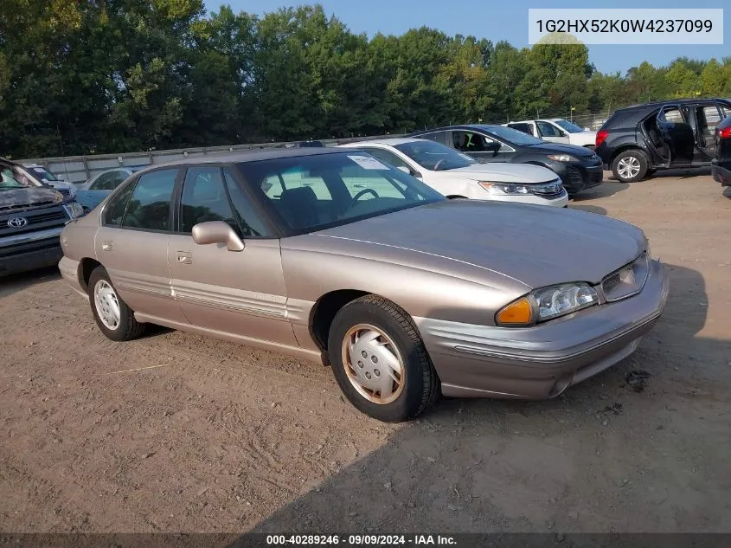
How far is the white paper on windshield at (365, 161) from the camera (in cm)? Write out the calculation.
Edges: (347, 157), (388, 168)
Physical size ≈ 32.0 cm
Size in the image = √((388 − 347)² + (168 − 157)²) = 42 px
Focal length ≈ 600 px
Distance = focal length × physical size ÷ size in the image = 600 × 32.0 ÷ 42 = 457.1 cm
